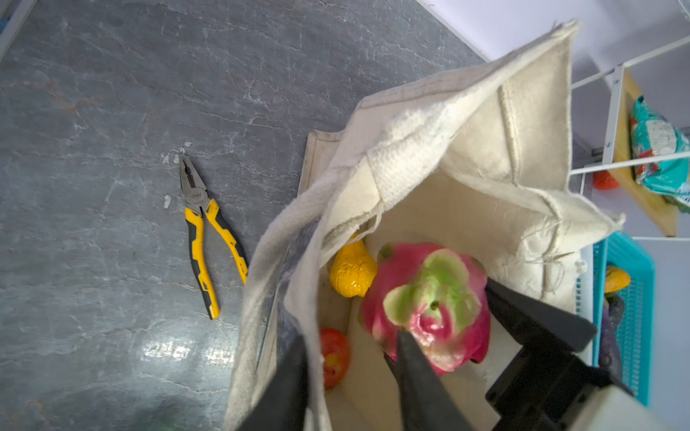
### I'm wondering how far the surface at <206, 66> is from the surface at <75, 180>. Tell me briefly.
The real-world distance between the surface at <75, 180> and the surface at <206, 66> is approximately 18.4 centimetres.

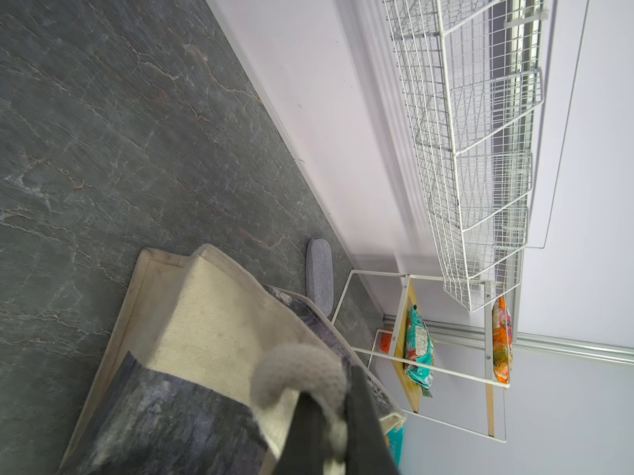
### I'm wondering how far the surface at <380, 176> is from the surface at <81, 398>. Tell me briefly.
The real-world distance between the surface at <81, 398> and the surface at <380, 176> is approximately 52.8 centimetres.

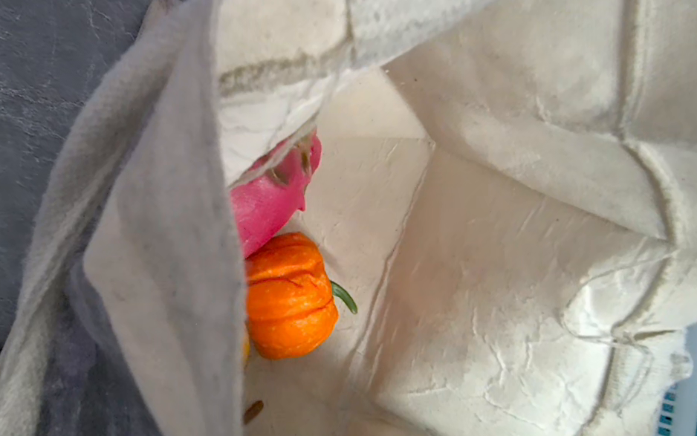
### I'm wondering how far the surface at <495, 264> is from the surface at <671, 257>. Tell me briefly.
The real-world distance between the surface at <671, 257> and the surface at <495, 264> is approximately 8.0 centimetres.

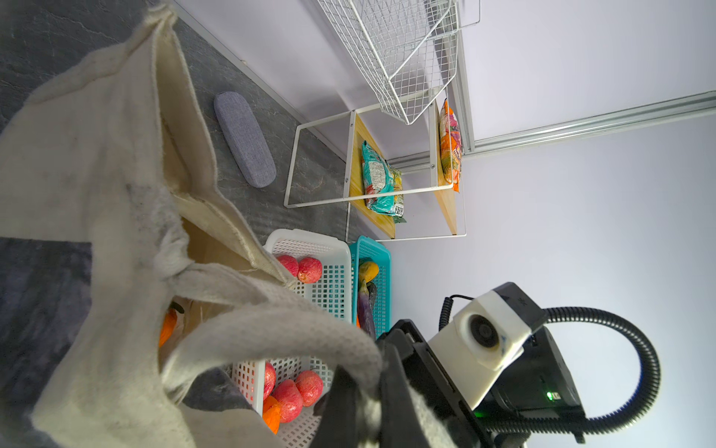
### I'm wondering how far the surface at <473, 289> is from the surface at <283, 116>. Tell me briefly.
The real-world distance between the surface at <283, 116> and the surface at <473, 289> is approximately 68.5 centimetres.

